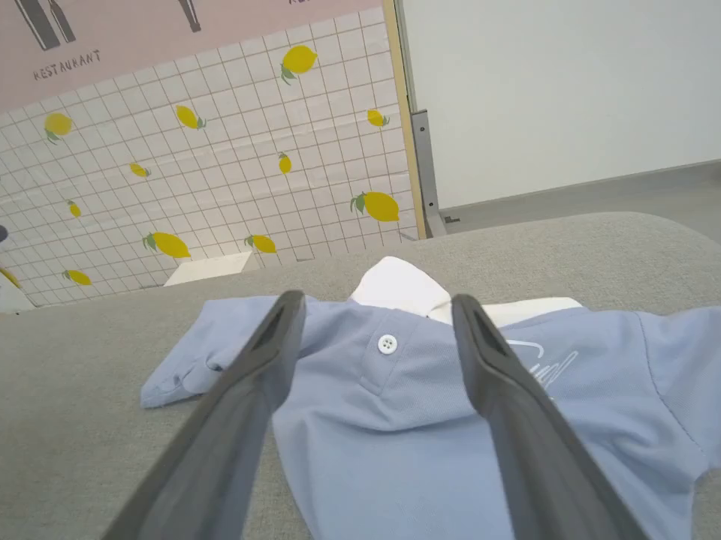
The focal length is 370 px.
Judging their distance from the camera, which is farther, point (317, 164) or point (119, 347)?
point (317, 164)

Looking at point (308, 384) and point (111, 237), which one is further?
point (111, 237)

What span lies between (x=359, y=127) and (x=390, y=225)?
254mm

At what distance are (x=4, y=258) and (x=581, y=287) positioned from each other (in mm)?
1442

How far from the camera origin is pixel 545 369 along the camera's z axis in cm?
21.0

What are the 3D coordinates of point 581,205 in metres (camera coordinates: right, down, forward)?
(0.667, -0.193, 1.096)

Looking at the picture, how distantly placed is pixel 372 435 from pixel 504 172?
1000 millimetres

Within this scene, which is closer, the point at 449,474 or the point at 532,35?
the point at 449,474

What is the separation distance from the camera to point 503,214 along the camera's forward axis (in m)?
1.124

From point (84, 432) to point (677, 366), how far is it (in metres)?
0.418

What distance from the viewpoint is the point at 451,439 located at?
0.690ft

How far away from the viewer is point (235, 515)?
61 millimetres

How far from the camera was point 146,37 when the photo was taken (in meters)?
0.738

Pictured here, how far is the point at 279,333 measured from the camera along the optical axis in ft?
0.282

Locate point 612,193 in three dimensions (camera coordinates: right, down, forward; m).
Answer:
(0.749, -0.229, 1.075)

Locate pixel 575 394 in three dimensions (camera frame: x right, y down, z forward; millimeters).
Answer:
(123, 71, 207)

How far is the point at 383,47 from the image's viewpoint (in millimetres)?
736

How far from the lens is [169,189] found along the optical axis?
924 mm

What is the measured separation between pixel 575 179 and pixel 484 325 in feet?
3.826

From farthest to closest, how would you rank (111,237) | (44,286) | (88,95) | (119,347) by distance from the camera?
(44,286), (111,237), (88,95), (119,347)

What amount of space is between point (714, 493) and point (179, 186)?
1.024 m

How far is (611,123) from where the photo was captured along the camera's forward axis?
38.08 inches

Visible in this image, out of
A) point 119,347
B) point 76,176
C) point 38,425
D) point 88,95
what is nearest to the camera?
point 38,425
